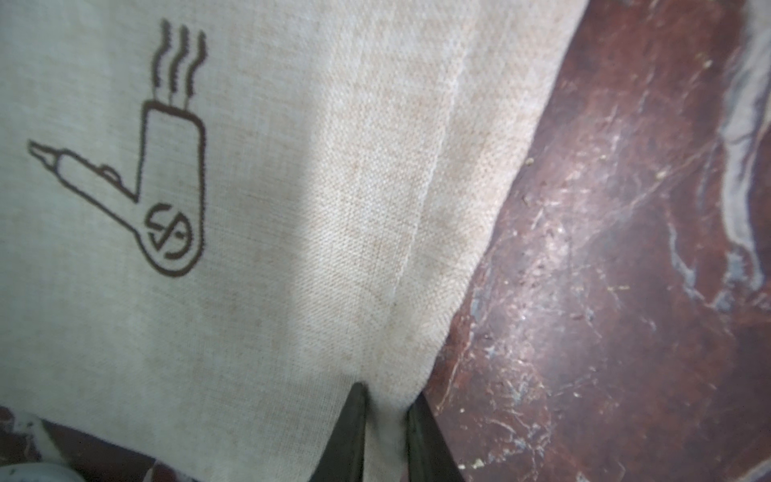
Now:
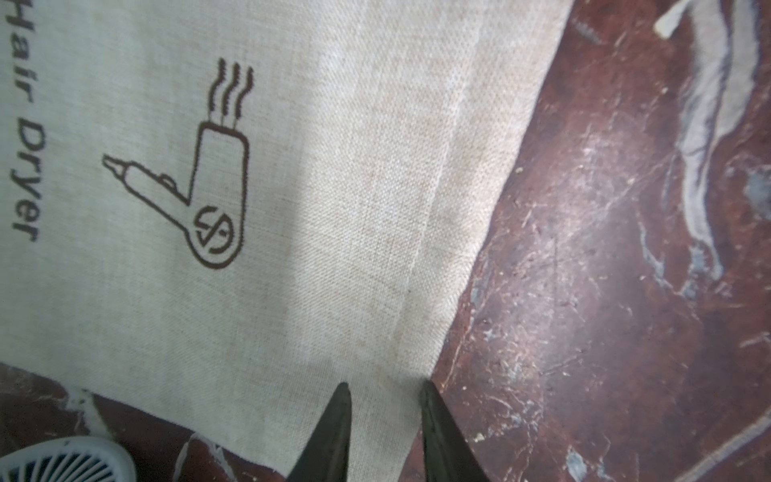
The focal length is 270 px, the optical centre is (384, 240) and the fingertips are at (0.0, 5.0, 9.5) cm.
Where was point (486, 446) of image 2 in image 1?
[486, 472]
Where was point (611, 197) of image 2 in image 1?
[637, 194]
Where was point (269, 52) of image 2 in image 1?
[225, 12]
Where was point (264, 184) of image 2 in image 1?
[225, 177]
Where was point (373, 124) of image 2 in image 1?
[355, 105]
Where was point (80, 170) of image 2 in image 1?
[4, 160]
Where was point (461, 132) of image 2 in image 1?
[460, 113]
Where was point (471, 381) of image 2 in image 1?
[470, 403]
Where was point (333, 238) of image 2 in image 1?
[309, 241]
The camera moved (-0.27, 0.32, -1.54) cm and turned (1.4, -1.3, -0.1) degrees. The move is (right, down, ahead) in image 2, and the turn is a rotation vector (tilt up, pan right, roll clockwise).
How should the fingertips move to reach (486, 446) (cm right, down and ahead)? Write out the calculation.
Match in image 1: (486, 472)
Lens distortion: small
Corrected for the turn = (486, 472) rotated by (-1.4, 1.3, 0.1) degrees = (495, 486)
Disparity in y = 486 - 446 = 40 px
Pixels from centre = 486 - 240 = 246 px
Depth = (focal length * move down - pixels from centre * move ahead) / disparity = (270 * 0.32 - 246 * (-1.54)) / 40 = (86.4 - (-378.84)) / 40 = 465.24 / 40 = 11.6 cm
Right of the camera ~ 4.4 cm
Down from the camera ~ 8.3 cm
Offset = (right, down, depth) - fingertips = (4.4, 8.3, 11.6) - (0.0, 5.0, 9.5) = (4.4, 3.3, 2.1) cm
Between the fingers? no
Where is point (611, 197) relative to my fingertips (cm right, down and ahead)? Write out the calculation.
Match in image 1: (637, 194)
Lens distortion: small
Corrected for the turn = (637, 194) rotated by (-1.4, 1.3, 0.1) degrees = (648, 200)
Disparity in x = 648 - 611 = 37 px
Pixels from centre = 648 - 384 = 264 px
Depth = (focal length * move right - pixels from centre * move ahead) / disparity = (270 * (-0.27) - 264 * (-1.54)) / 37 = (-72.9 - (-406.56)) / 37 = 333.66 / 37 = 9.0 cm
Right of the camera = (x - centre x) * depth / focal length = (611 - 384) * 9.0 / 270 = 7.6 cm
Down from the camera = (y - centre y) * depth / focal length = (197 - 240) * 9.0 / 270 = -1.4 cm
Offset = (right, down, depth) - fingertips = (7.6, -1.4, 9.0) - (0.0, 5.0, 9.5) = (7.6, -6.4, -0.5) cm
Between the fingers? no
